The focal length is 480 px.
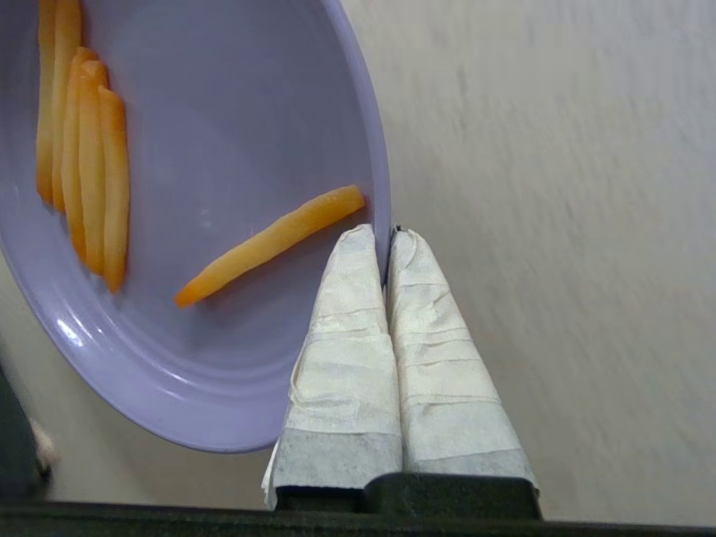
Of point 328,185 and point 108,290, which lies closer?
point 328,185

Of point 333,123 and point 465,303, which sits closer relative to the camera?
point 333,123

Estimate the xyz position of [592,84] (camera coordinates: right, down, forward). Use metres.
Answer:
(0.091, -0.072, 0.191)

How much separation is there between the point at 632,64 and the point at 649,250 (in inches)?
2.88

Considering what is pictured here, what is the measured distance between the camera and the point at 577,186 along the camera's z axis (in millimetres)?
201

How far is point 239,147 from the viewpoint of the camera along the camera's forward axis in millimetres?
170

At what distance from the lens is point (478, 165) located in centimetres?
20.6

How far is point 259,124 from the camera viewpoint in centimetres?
16.4

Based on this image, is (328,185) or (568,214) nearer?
(328,185)

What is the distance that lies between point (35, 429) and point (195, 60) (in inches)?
10.26

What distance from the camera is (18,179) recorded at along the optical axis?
0.665ft

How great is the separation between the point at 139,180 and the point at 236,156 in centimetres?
4.8

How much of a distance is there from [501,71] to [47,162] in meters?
0.191

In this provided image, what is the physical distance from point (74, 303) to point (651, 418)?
259 millimetres

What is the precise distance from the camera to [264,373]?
0.597ft

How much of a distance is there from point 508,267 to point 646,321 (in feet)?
0.197

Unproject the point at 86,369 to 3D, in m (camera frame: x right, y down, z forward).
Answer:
(-0.116, 0.043, 0.198)

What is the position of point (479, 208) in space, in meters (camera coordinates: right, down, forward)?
(0.052, -0.026, 0.210)

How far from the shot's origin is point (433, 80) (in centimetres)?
20.2

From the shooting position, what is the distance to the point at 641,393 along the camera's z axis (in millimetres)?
213

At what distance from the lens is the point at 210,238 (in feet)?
0.601
